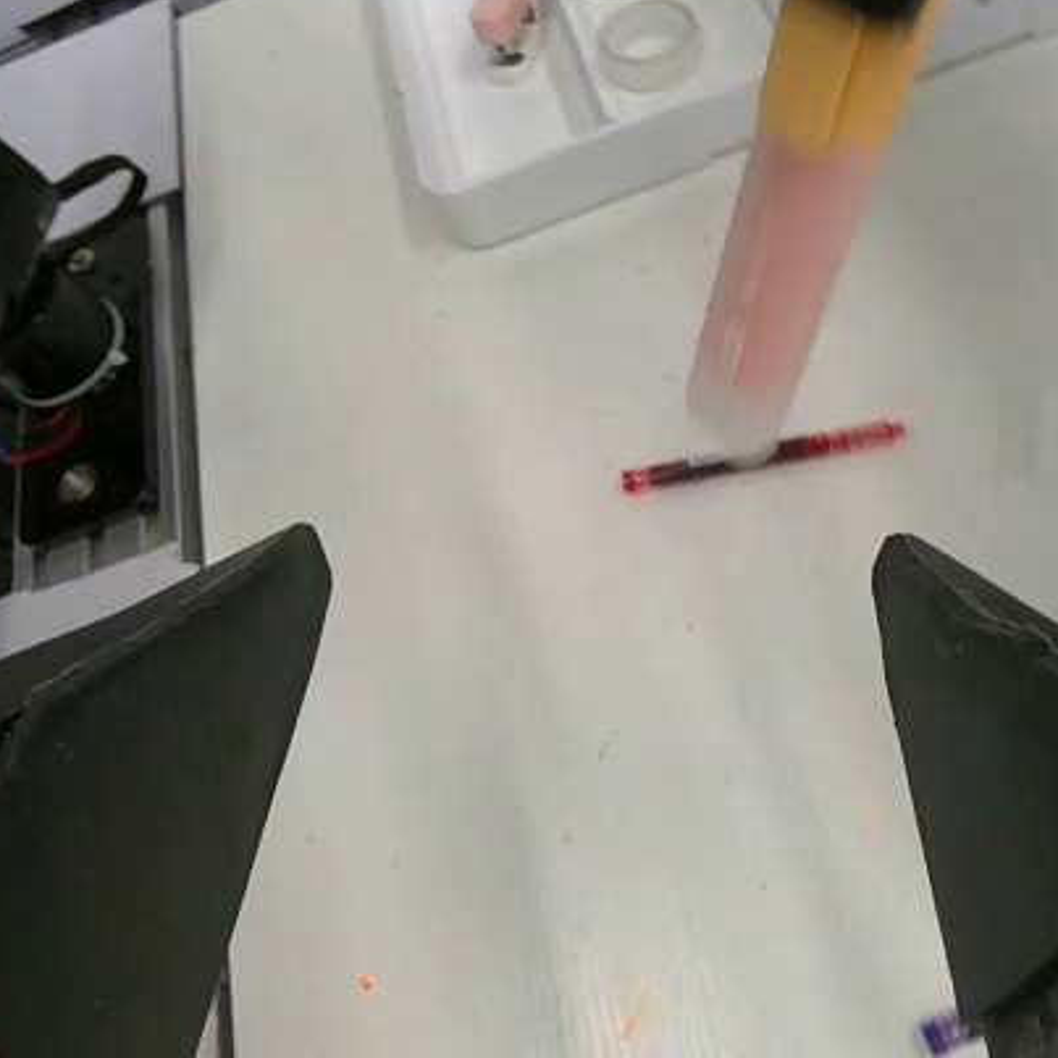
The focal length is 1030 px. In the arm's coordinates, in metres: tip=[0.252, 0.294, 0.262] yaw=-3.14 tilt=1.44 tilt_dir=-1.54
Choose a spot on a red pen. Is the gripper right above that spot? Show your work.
Red pen: pixel (888, 429)
Spot straight below the gripper: (772, 852)
Offset right in the picture ~ 0.056 m
Offset up in the picture ~ 0.157 m
Picture right, in the arm's axes = (cos(yaw), sin(yaw)) = (cos(-3.14), sin(-3.14)) = (-1.000, -0.002)
Picture up, in the arm's axes = (-sin(yaw), cos(yaw)) = (0.002, -1.000)
Move = offset right * picture right + offset up * picture up = 0.056 * (-1.000, -0.002) + 0.157 * (0.002, -1.000) = (-0.056, -0.157) m
New position = tip + move = (0.252, 0.294) + (-0.056, -0.157) = (0.196, 0.137) m
Length of the move = sqrt((-0.056)**2 + (-0.157)**2) = 0.167 m
Lined up (within 0.02 m)? 0.167 >= 0.02, so no
